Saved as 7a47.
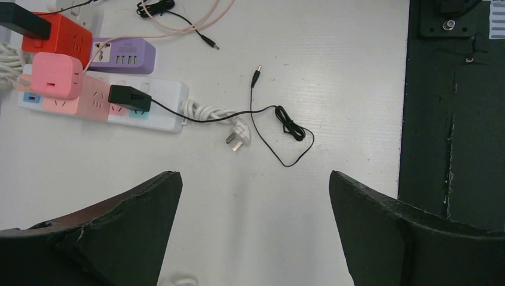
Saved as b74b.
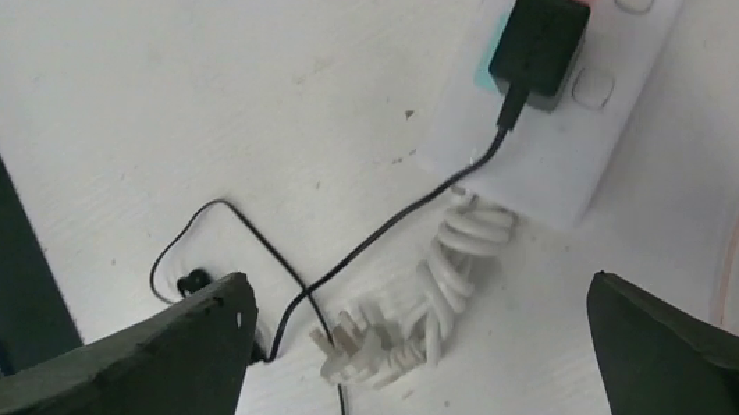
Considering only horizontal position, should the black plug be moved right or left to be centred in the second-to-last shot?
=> Right
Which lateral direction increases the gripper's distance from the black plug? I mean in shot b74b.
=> Left
